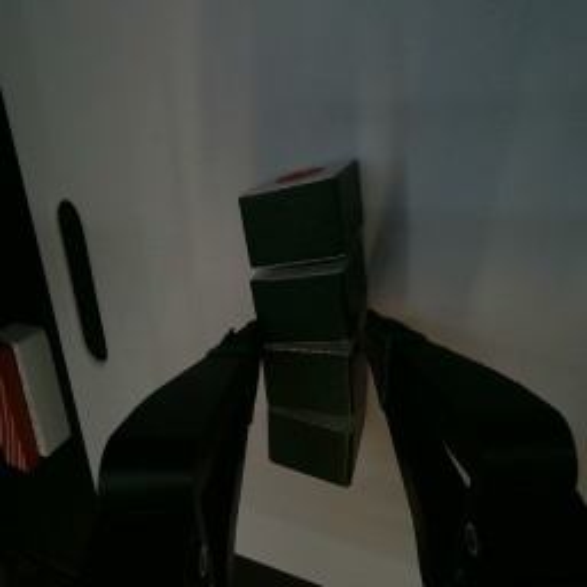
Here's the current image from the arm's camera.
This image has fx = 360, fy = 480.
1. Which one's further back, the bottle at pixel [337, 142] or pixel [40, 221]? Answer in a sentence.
I can't see the bottle here.
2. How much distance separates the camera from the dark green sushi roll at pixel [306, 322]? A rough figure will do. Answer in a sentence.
The dark green sushi roll at pixel [306, 322] sits about 13 cm away.
